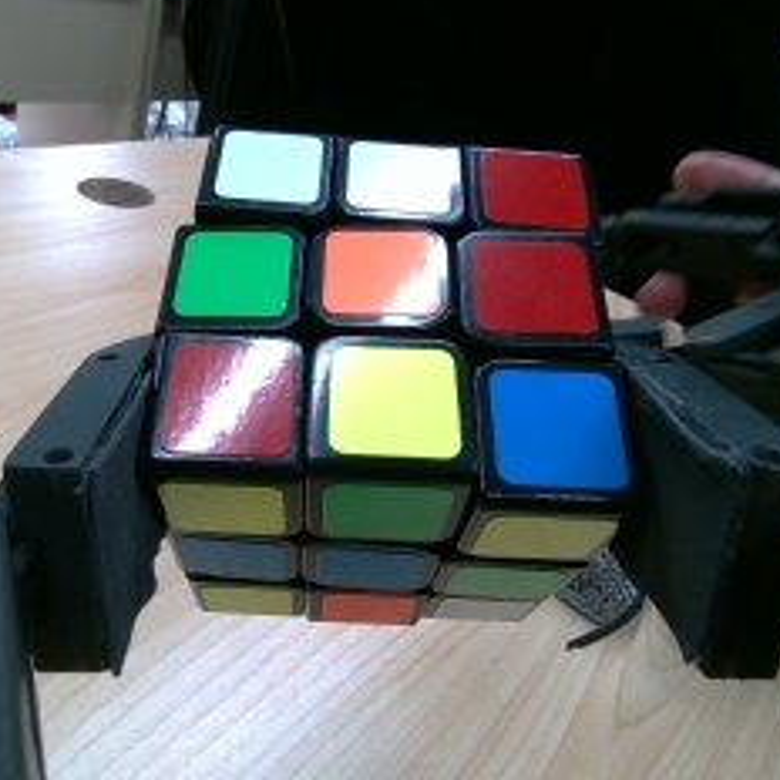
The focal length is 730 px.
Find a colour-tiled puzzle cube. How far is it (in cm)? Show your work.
Pixel: (388, 472)
Opposite edges: (156, 365), (622, 400)
Span in pixels = √((622 − 156)² + (400 − 365)²) = 467 px
Real span ≈ 5.8 cm
Depth = focal length × real span ÷ span in pixels = 730 × 5.8 ÷ 467 = 9.1 cm
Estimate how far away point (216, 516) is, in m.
0.09
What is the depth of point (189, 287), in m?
0.10
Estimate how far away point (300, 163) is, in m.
0.11
